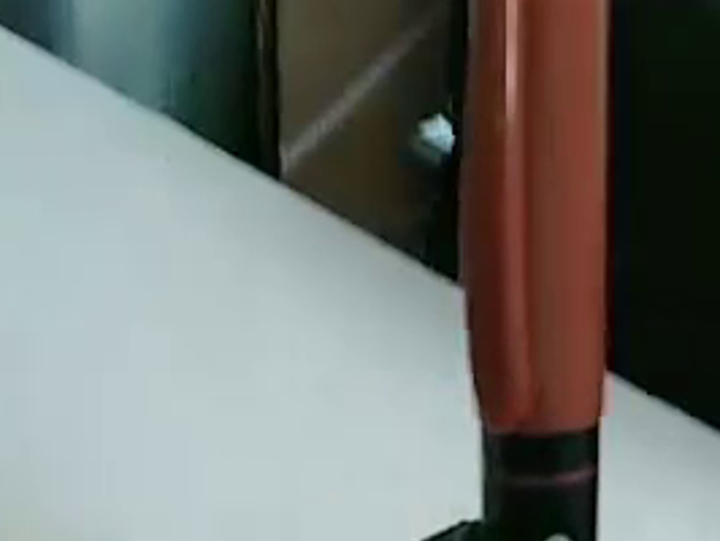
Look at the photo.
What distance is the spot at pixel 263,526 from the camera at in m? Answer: Roughly 0.492 metres from the viewpoint.
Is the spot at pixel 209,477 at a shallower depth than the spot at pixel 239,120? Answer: yes
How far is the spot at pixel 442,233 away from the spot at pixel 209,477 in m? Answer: They're about 0.390 metres apart.
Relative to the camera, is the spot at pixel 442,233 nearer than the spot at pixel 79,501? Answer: no
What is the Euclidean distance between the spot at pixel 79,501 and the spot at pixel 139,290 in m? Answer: Around 0.116 metres, point to point.
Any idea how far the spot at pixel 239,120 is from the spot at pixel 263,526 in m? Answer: It comes to 1.010 metres.
